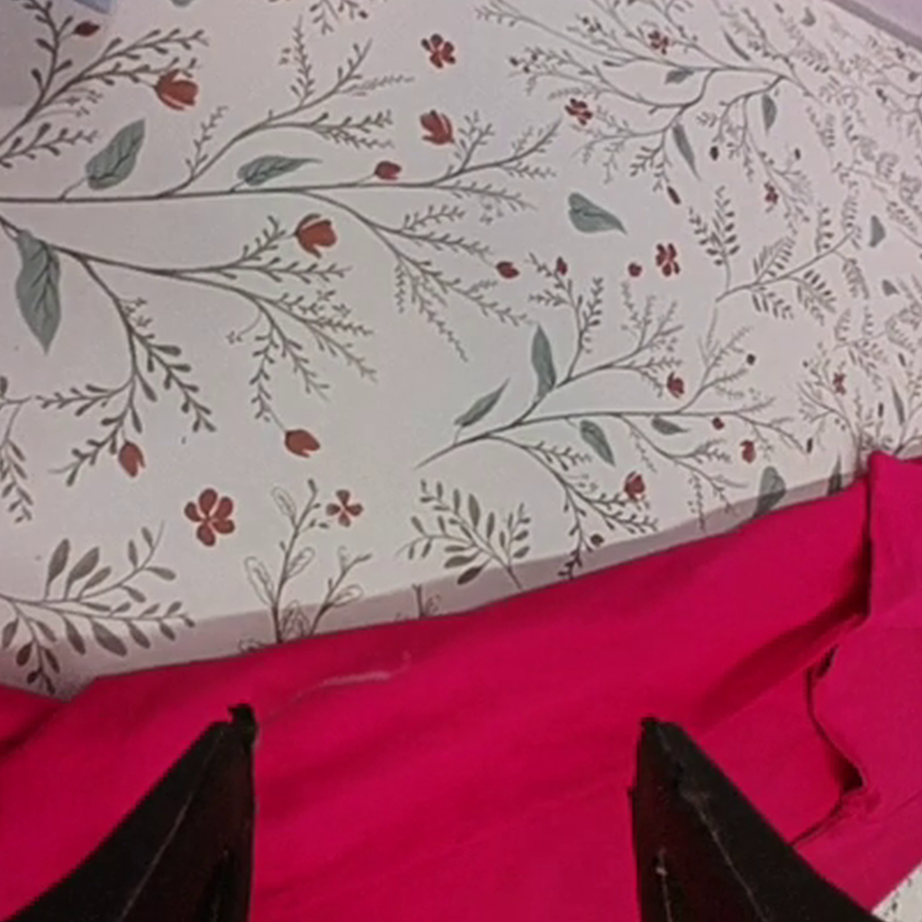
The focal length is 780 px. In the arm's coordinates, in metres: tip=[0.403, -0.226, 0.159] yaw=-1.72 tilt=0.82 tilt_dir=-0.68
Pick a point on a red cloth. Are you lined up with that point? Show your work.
Red cloth: pixel (444, 757)
Where the gripper would land if it went straight down: (203, 632)
Offset right in the image ≈ 0.082 m
Offset up in the image ≈ -0.046 m
Image right, in the arm's axes = (cos(yaw), sin(yaw)) = (cos(-1.72), sin(-1.72)) = (-0.149, -0.989)
Image up, in the arm's axes = (-sin(yaw), cos(yaw)) = (0.989, -0.149)
Move = offset right × image right + offset up × image up = 0.082 × (-0.149, -0.989) + (-0.046) × (0.989, -0.149) = (-0.058, -0.074) m
New position = tip + move = (0.403, -0.226) + (-0.058, -0.074) = (0.345, -0.300) m
Length of the move = √((-0.058)² + (-0.074)²) = 0.094 m
Lined up (within 0.02 m)? 0.094 ≥ 0.02, so no
